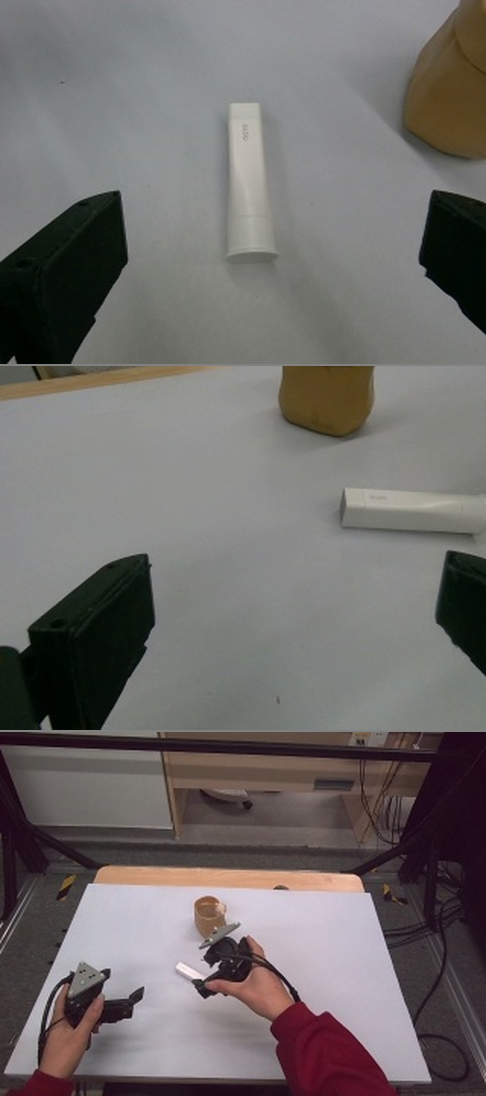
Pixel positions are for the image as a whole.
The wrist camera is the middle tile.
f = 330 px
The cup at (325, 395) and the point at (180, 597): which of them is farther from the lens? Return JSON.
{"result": "cup at (325, 395)"}
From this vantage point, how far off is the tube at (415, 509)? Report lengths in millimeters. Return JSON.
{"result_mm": 197}
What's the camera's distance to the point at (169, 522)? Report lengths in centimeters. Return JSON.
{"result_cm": 21.8}
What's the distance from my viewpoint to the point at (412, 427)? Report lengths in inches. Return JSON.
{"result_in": 11.8}
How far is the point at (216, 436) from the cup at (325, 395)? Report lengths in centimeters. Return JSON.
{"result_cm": 9.7}
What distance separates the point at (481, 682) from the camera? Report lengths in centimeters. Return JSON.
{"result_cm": 14.7}
